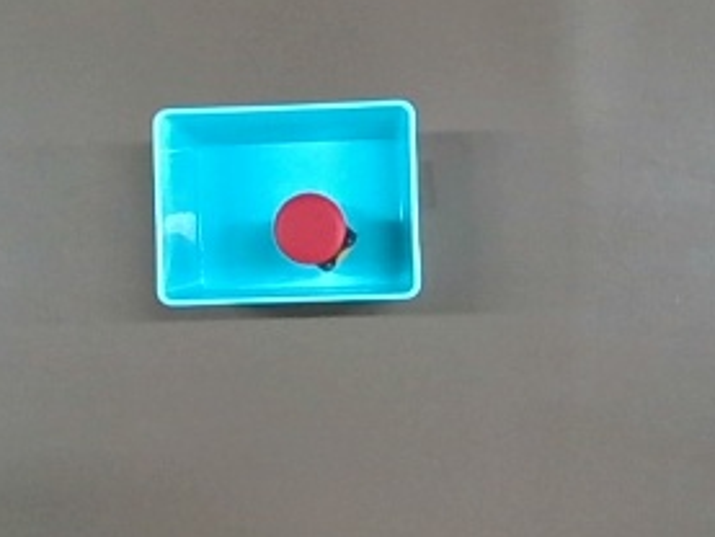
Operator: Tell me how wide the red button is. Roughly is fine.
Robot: Around 43 mm
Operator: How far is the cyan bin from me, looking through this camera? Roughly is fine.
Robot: Around 616 mm
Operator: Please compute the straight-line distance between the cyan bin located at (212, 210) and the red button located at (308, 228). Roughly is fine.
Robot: Around 103 mm
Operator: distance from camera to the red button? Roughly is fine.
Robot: Around 536 mm
